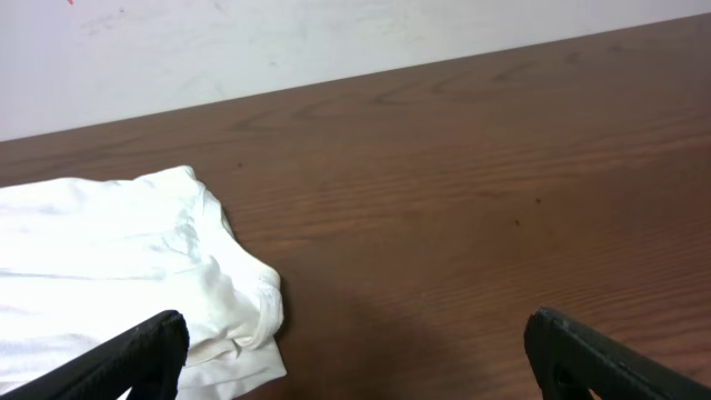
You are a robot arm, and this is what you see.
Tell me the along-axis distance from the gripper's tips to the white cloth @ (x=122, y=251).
134 millimetres
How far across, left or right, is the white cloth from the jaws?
Left by 161 millimetres
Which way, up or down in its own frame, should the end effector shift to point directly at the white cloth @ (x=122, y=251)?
Down
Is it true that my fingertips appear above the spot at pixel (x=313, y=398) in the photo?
Yes
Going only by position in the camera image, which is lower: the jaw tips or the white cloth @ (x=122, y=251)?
The jaw tips
